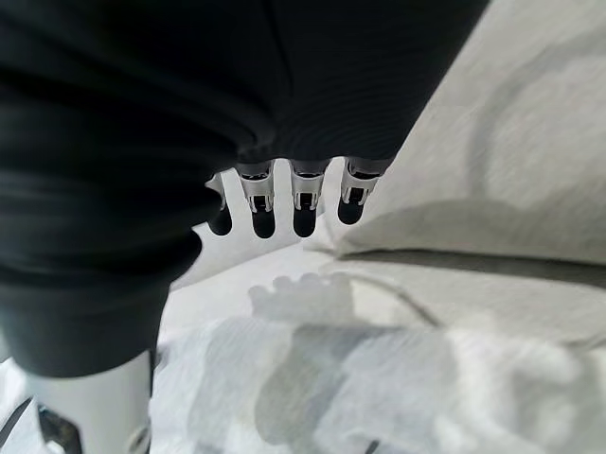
From the camera's viewpoint, the closer of the surface at (354, 282) and the surface at (476, 80) is the surface at (476, 80).
In the depth comparison of the surface at (83, 410) and the surface at (307, 182), the closer one is the surface at (83, 410).
The z-distance from the camera to the surface at (561, 319) is fifteen centimetres.
Relative to the camera, the surface at (369, 284) sits at a depth of twenty-one centimetres.
The distance between the lens and the surface at (537, 379) is fourteen centimetres.
